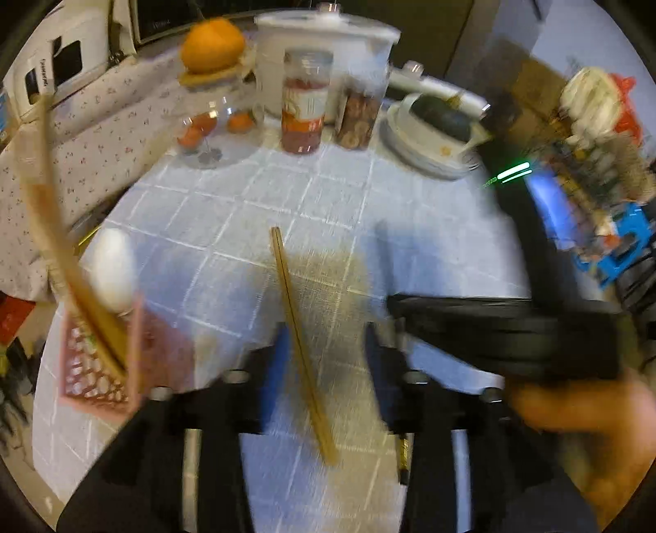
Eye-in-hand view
Operator: Tell me how far into the scene pixel column 174, row 418 sits, measured from the camera.
Robot: 6.2 centimeters.
Operator: Tell me how far into the scene pixel column 266, row 481 sits, measured from the camera.
Robot: 15.1 centimeters.
Operator: Tell me how far into the scene pixel column 499, row 166 sits, measured from the camera.
Robot: 9.0 centimeters.
Operator: Tell me how far into the scene pixel column 509, row 243 sits, measured from the camera.
Robot: 31.6 centimeters.
